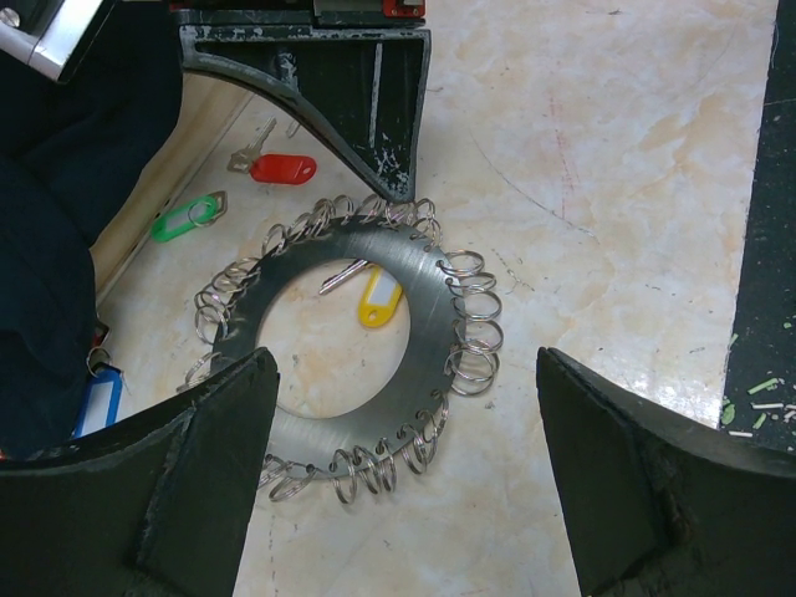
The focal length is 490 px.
### Using top-left origin pixel coordinates, which of the red-tagged key at column 275, row 168 or the yellow-tagged key at column 382, row 292 has the minimum vertical coordinate? Return JSON.
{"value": "the red-tagged key"}

### From the camera's perspective, is 'to the left of the green-tagged key at column 208, row 208' a wrong description of where the yellow-tagged key at column 382, row 292 is? Return JSON.
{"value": "yes"}

### Should a gripper that must stay clear of the green-tagged key at column 208, row 208 avoid moving left from the yellow-tagged key at column 382, row 292, as seen by the camera? Return JSON.
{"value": "yes"}

